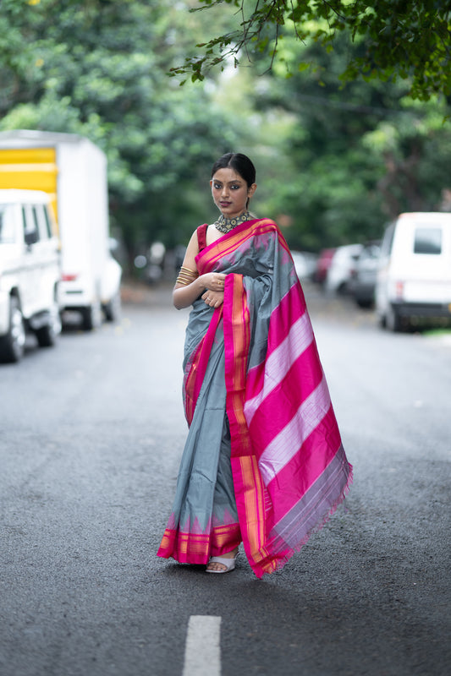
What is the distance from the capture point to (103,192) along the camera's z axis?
56.1ft

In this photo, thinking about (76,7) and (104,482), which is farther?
(76,7)

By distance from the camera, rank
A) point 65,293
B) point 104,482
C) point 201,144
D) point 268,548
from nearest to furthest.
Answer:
point 268,548, point 104,482, point 65,293, point 201,144

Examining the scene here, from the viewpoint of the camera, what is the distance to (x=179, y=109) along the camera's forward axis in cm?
2497

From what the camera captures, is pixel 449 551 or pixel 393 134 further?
pixel 393 134

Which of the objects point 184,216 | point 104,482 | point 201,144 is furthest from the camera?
point 184,216

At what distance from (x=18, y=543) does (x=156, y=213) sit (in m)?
32.6

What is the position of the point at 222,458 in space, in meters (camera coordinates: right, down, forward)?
(-0.01, 0.53, 3.89)

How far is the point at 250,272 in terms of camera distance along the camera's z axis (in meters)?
3.94

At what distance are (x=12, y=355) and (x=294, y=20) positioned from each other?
6722 millimetres

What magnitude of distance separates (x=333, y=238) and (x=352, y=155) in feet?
83.5

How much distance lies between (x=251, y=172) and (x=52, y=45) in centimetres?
1885

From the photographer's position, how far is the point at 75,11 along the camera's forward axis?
19.2 meters

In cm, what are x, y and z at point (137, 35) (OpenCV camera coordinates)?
(-234, -806, 2339)

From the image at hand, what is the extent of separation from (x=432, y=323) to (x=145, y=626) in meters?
16.0

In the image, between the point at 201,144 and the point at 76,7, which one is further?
the point at 201,144

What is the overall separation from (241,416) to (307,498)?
0.45m

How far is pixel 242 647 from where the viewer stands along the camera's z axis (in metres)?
3.15

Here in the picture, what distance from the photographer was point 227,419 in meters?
3.91

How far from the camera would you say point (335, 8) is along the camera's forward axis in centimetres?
516

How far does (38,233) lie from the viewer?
12406mm

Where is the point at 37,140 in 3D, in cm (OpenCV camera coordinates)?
(-303, -318, 1419)

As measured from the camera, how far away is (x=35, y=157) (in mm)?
14188
